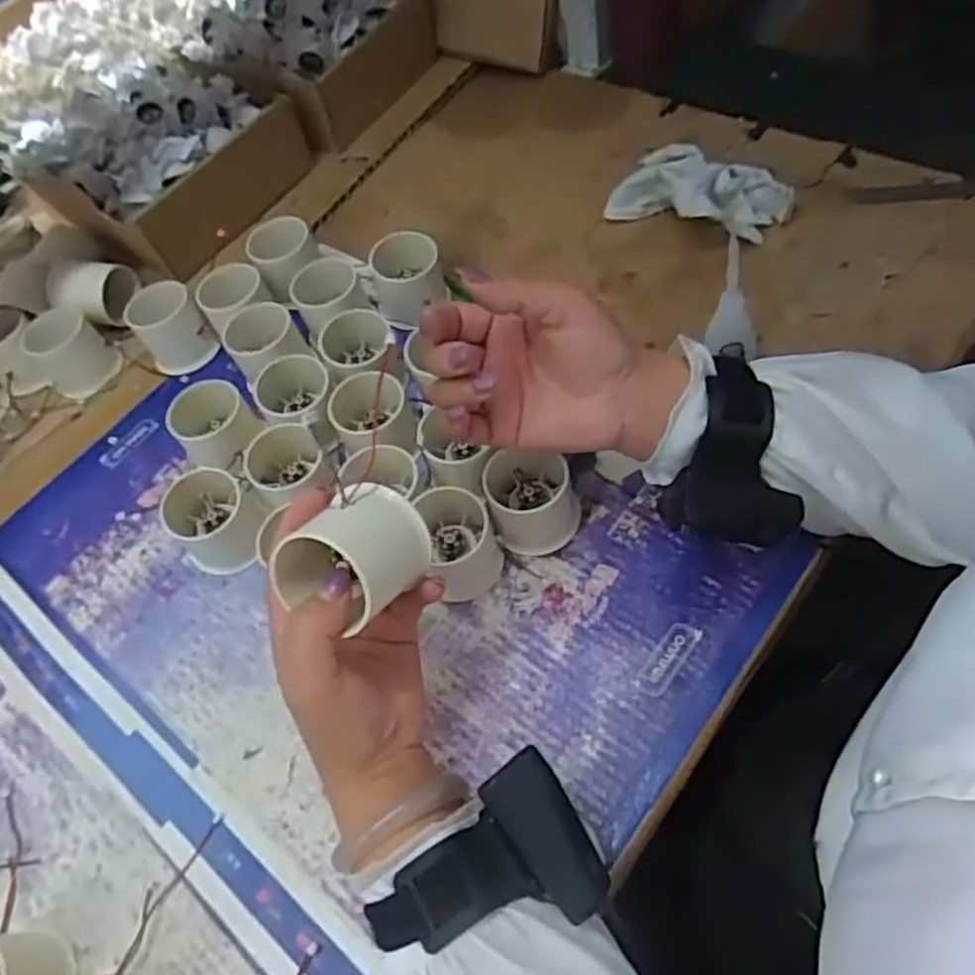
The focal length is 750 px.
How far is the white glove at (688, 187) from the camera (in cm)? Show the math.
Edge pixels: (621, 180), (792, 208)
Real span ≈ 13.4 cm
Span in pixels = √((792 − 621)² + (208 − 180)²) = 173 px
Distance = focal length × real span / span in pixels = 750 × 13.4 / 173 = 58.1 cm
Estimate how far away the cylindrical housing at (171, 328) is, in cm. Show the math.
Edge pixels: (145, 286), (194, 371)
Real span ≈ 7.7 cm
Span in pixels = √((194 − 145)² + (371 − 286)²) = 98 px
Distance = focal length × real span / span in pixels = 750 × 7.7 / 98 = 58.9 cm
